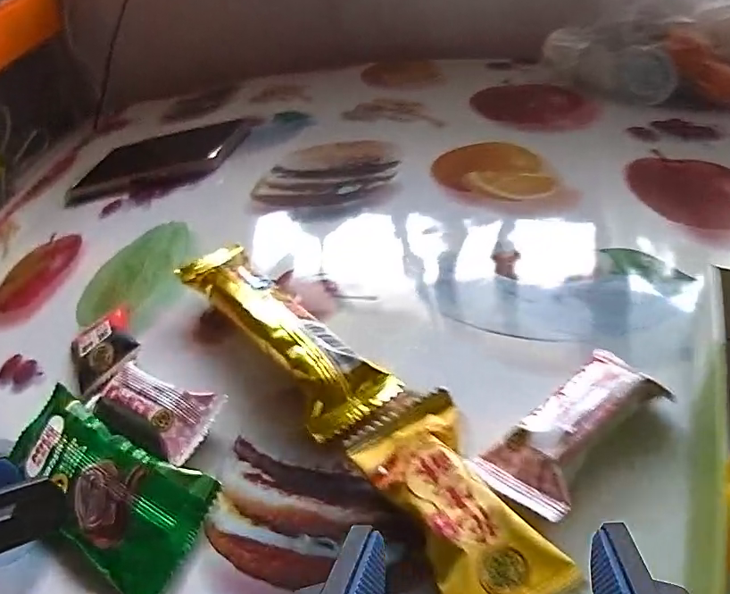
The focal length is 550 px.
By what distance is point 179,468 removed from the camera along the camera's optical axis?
0.18 metres

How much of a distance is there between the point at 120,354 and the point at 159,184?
0.657 feet

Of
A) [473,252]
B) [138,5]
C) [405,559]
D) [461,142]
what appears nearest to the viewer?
[405,559]

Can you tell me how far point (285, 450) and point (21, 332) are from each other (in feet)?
0.74

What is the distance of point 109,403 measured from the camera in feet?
0.70

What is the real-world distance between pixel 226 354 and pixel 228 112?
32.2 centimetres

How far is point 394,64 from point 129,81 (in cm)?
33.6

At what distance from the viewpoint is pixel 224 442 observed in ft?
0.66

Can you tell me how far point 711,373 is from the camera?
13.9cm

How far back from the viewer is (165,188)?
390 mm

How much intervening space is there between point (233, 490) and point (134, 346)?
0.309 feet

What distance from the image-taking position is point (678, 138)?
0.32 m

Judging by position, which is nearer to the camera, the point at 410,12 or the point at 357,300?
the point at 357,300

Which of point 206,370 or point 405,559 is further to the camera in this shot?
point 206,370

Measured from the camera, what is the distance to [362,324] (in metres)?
0.23

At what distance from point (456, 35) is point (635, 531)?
0.48 m

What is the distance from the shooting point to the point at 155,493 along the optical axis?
0.585 ft

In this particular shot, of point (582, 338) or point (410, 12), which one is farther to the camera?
point (410, 12)

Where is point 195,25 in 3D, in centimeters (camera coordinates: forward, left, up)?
(55.0, 20.2, 30.9)

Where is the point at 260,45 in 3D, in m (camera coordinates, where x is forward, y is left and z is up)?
(0.552, 0.124, 0.276)

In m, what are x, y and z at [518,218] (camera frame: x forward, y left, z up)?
(0.269, -0.076, 0.041)

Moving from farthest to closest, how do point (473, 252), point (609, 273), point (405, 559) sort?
1. point (473, 252)
2. point (609, 273)
3. point (405, 559)

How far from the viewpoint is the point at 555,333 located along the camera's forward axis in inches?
8.13
